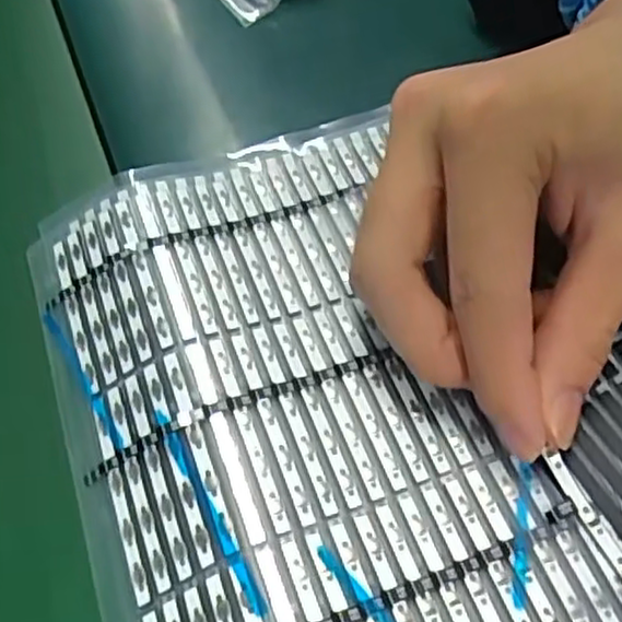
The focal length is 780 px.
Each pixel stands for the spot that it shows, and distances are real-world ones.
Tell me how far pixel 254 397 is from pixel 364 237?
0.056 m

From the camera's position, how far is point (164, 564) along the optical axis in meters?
0.202

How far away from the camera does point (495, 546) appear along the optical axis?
0.197 meters

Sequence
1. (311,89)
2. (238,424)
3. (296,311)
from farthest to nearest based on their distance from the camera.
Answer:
(311,89) > (296,311) > (238,424)

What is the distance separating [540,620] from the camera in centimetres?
18.8

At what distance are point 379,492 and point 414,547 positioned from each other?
16mm

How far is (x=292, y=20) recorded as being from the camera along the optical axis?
322 millimetres

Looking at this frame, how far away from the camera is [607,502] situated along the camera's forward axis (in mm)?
201

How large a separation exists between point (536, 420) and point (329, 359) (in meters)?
0.062

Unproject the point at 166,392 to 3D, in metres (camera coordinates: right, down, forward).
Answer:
(-0.040, 0.023, 0.222)

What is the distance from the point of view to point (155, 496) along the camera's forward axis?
0.687ft

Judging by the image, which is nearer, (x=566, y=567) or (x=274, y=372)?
(x=566, y=567)

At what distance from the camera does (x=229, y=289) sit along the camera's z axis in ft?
0.791

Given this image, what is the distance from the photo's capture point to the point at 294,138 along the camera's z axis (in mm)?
283

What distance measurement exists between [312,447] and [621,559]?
0.274ft

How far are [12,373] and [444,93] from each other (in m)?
0.602

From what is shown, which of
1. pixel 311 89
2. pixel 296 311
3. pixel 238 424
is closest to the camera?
pixel 238 424

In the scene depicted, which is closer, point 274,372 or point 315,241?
point 274,372

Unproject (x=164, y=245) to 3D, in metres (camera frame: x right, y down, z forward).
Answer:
(-0.046, -0.021, 0.250)

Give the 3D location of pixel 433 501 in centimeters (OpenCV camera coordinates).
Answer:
(3.2, 5.0, 20.5)

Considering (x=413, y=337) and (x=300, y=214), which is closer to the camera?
(x=413, y=337)

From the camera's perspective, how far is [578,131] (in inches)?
7.48
